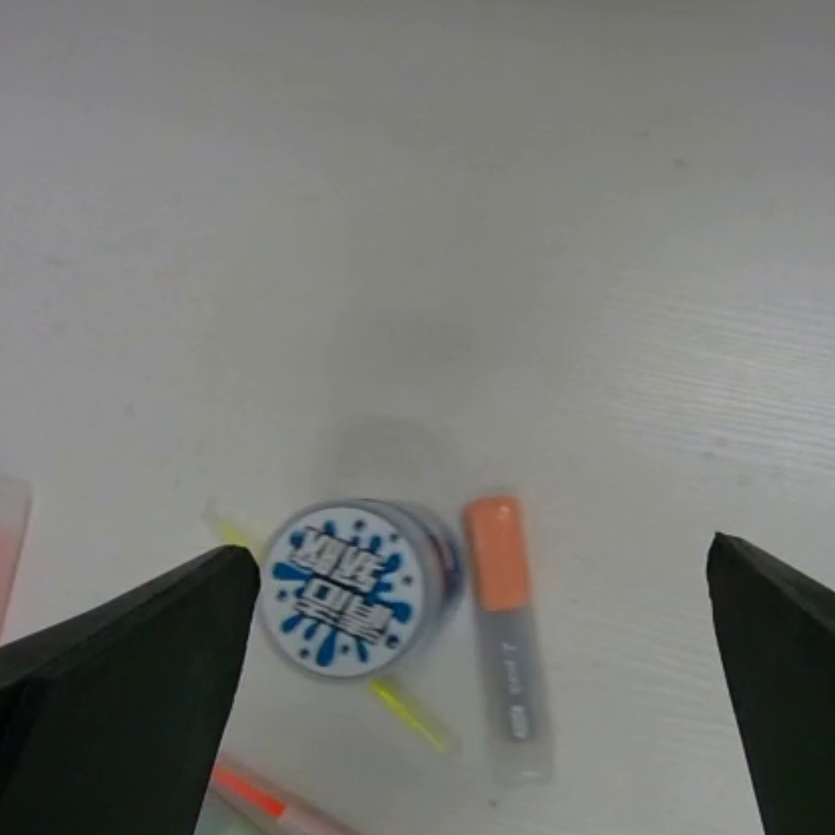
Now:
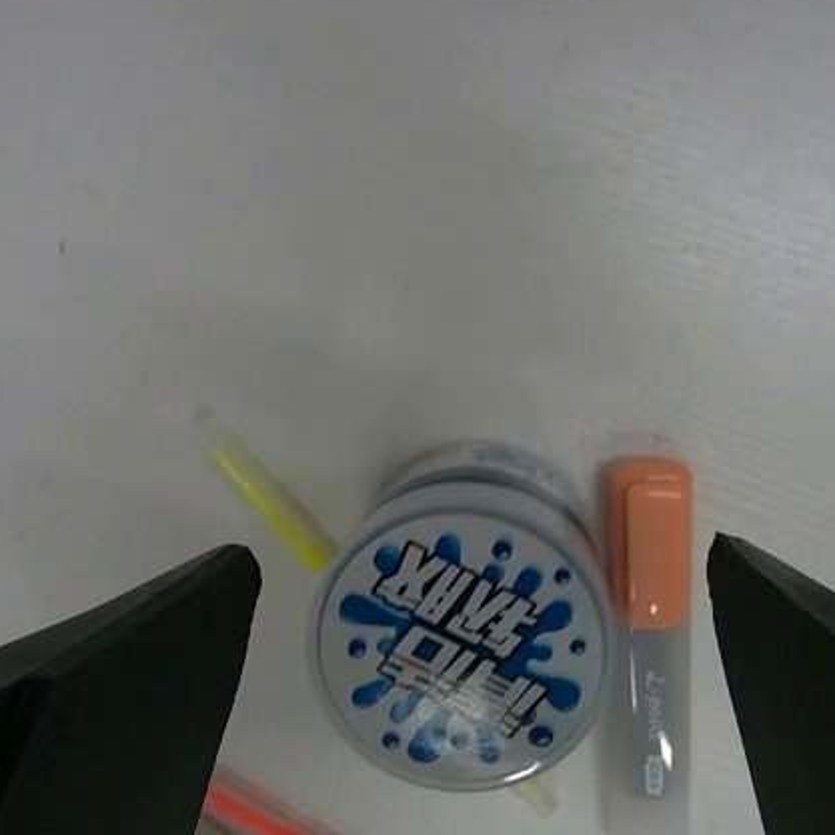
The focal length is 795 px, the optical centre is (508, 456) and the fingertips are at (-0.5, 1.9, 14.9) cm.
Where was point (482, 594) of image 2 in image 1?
[351, 554]
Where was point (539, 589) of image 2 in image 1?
[381, 547]
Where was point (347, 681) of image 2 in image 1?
[277, 618]
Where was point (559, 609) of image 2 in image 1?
[395, 558]
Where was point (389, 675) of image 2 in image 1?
[301, 611]
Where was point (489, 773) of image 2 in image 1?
[364, 669]
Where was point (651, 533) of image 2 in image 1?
[492, 541]
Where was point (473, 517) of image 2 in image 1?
[346, 509]
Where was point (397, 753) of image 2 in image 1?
[309, 662]
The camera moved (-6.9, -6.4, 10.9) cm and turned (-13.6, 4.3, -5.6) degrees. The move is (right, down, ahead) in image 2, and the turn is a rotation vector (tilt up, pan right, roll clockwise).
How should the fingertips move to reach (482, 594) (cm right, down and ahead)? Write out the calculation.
In image 1: (351, 554)
Lens distortion: small
Corrected for the turn = (351, 554) rotated by (13.6, -4.3, 5.6) degrees = (288, 346)
Shift in y = 346 - 594 = -248 px
Pixels from centre = 346 - 456 = -110 px
Depth = (focal length · move down - pixels from centre · move ahead) / shift = (795 · (-6.4) - (-110) · 10.9) / (-248) = (-5088 - (-1199)) / (-248) = -3889 / (-248) = 15.7 cm
Right of the camera = (x - centre x) · depth / focal length = (482 - 508) · 15.7 / 795 = -0.5 cm
Down from the camera = (y - centre y) · depth / focal length = (594 - 456) · 15.7 / 795 = 2.7 cm
Offset = (right, down, depth) - fingertips = (-0.5, 2.7, 15.7) - (-0.5, 1.9, 14.9) = (0.0, 0.8, 0.8) cm
Would the fingertips close on that exact spot? maybe
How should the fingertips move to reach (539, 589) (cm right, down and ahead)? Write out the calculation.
In image 1: (381, 547)
Lens distortion: small
Corrected for the turn = (381, 547) rotated by (13.6, -4.3, 5.6) degrees = (319, 341)
Shift in y = 341 - 589 = -248 px
Pixels from centre = 341 - 456 = -115 px
Depth = (focal length · move down - pixels from centre · move ahead) / shift = (795 · (-6.4) - (-115) · 10.9) / (-248) = (-5088 - (-1253.5)) / (-248) = -3834.5 / (-248) = 15.5 cm
Right of the camera = (x - centre x) · depth / focal length = (539 - 508) · 15.5 / 795 = 0.6 cm
Down from the camera = (y - centre y) · depth / focal length = (589 - 456) · 15.5 / 795 = 2.6 cm
Offset = (right, down, depth) - fingertips = (0.6, 2.6, 15.5) - (-0.5, 1.9, 14.9) = (1.1, 0.7, 0.6) cm
Would the fingertips close on that exact spot? yes
